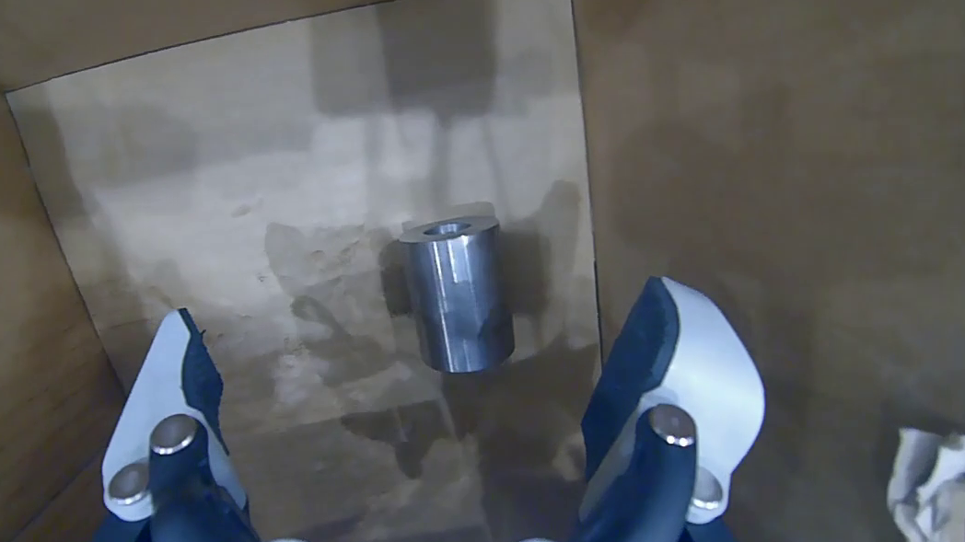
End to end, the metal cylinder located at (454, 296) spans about 6 cm.
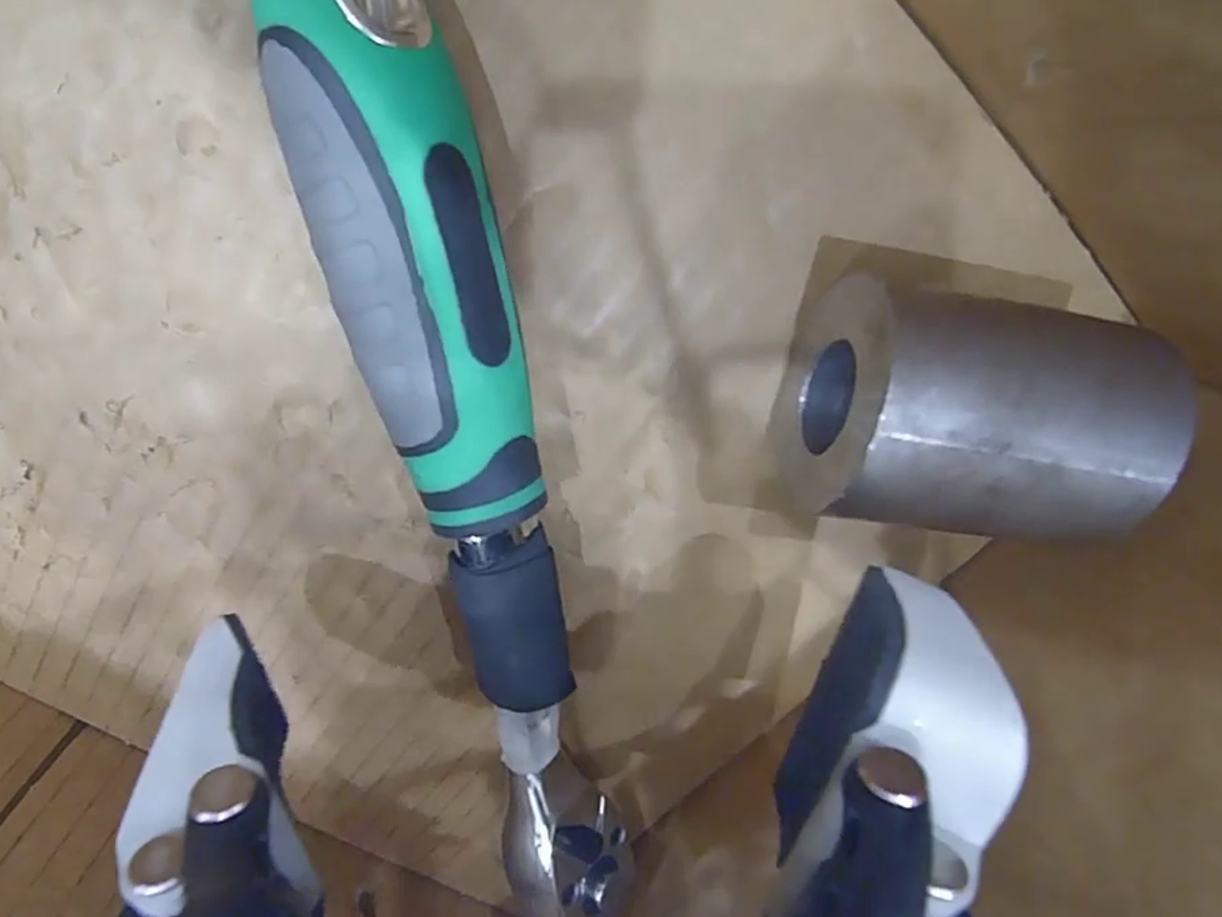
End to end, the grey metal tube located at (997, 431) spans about 7 cm.
